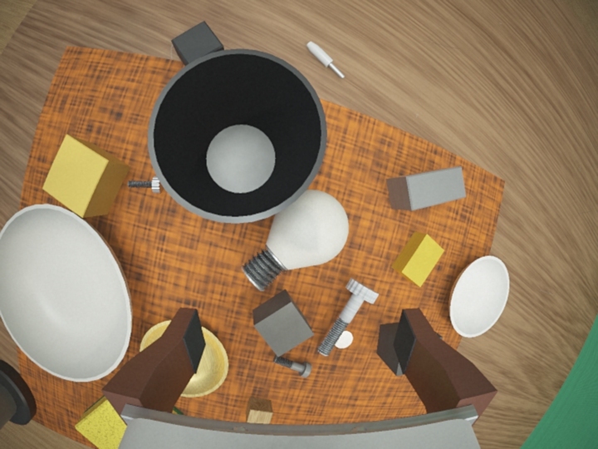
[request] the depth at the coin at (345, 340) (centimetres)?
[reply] 27
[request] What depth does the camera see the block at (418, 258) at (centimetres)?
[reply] 25
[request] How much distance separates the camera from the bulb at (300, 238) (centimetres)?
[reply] 20
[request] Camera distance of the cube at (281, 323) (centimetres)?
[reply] 22
